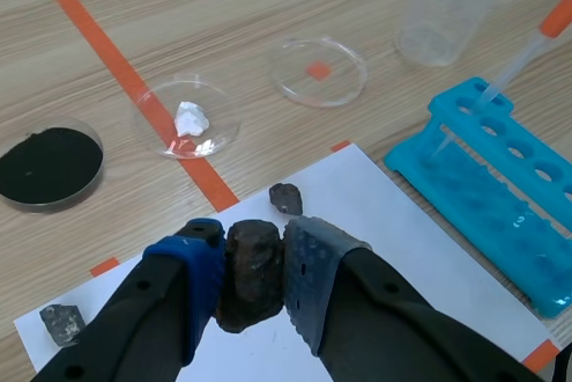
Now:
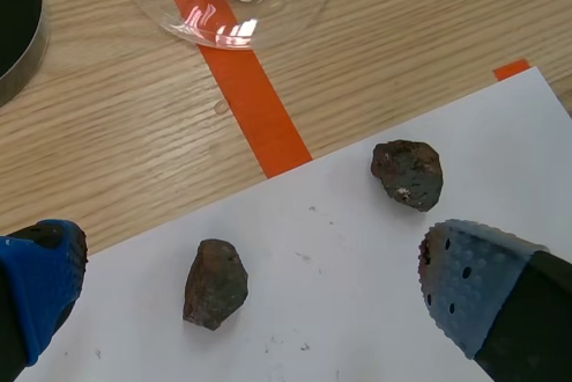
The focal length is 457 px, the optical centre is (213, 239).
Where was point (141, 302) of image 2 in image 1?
hidden
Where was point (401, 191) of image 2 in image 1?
[283, 207]
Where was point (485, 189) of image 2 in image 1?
[332, 203]
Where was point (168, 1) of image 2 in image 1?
[160, 141]
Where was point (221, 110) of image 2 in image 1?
[191, 186]
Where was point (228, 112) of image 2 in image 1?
[195, 186]
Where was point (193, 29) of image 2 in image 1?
[173, 152]
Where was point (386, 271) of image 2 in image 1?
hidden
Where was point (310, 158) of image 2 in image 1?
[238, 200]
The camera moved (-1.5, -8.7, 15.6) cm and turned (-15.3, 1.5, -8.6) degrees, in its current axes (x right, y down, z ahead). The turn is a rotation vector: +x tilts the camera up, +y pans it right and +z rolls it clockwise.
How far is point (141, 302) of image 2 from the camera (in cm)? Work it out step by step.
Same point in image 1: hidden, so can't triangulate
Depth by eye ≈ 14.9 cm
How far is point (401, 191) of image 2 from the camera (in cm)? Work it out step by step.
Same point in image 1: (283, 207)
Lens distortion: small
Without the rotation = (283, 207) rotated by (15.3, -1.5, 8.6) degrees = (288, 91)
Disparity in x = 288 − 401 = -113 px
Pixels from centre = 288 − 213 = 75 px
Depth = (focal length × move right − pixels from centre × move ahead) ÷ disparity = (457 × (-1.5) − 75 × 15.6) ÷ (-113) = (-685.5 − 1170) ÷ (-113) = -1855.5 ÷ (-113) = 16.4 cm
